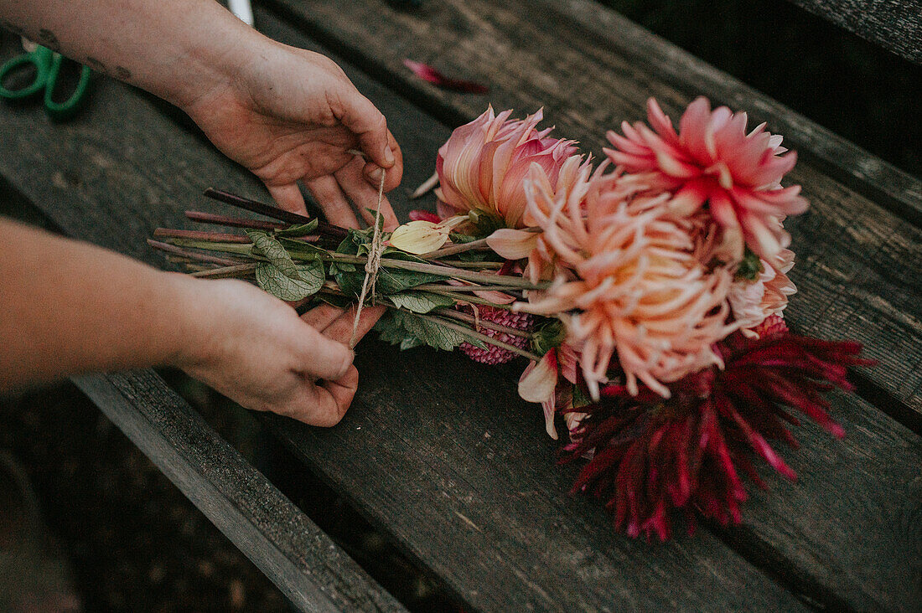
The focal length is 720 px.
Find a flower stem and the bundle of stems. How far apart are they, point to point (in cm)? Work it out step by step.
Flower stem: pixel (385, 264), depth ~ 47.7 cm
Bundle of stems: pixel (324, 249), depth ~ 50.3 cm
Gap in the image plane ~ 4.6 cm
Depth gap = 50.3 - 47.7 = 2.6 cm
Distance = sqrt(gap in the image plane**2 + depth gap**2) = sqrt(4.6**2 + 2.6**2) = 5.3 cm
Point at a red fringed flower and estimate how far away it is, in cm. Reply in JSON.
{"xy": [707, 429], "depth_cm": 38.6}
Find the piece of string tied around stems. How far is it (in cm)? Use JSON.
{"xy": [372, 256], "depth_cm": 47.0}
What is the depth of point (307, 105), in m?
0.497
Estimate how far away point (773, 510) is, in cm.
45.9
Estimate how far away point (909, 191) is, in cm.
58.9
